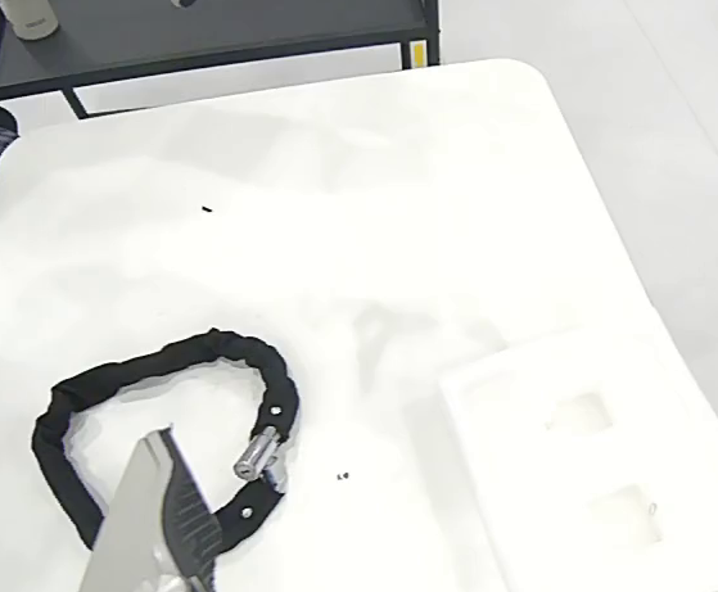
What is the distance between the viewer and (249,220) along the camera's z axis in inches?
25.93

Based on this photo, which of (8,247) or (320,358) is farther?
(8,247)

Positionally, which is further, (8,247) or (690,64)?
(690,64)

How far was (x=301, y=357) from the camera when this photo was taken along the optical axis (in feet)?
1.851

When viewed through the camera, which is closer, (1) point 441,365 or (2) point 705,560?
(2) point 705,560

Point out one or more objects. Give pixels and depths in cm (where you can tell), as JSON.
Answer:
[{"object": "foam tray", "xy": [596, 539], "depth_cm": 40.6}, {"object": "chain", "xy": [158, 365]}, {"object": "black shelf cart", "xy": [224, 0], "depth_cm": 113.6}]

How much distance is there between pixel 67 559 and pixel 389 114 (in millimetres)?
524

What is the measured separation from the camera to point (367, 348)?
561 millimetres

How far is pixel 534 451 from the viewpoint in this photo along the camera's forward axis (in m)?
0.449

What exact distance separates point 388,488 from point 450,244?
9.81 inches

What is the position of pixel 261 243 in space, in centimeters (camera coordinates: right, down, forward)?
(-9.1, -4.8, 64.1)

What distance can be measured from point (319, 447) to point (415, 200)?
273 millimetres

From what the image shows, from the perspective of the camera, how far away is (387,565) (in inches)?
17.77

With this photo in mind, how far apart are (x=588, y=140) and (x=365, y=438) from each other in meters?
1.222

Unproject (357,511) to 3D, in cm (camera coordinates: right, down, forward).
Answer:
(-0.5, 16.8, 47.9)

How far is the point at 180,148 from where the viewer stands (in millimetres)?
723

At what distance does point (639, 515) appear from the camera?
41.2 cm

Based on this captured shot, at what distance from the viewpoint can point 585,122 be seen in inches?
59.82
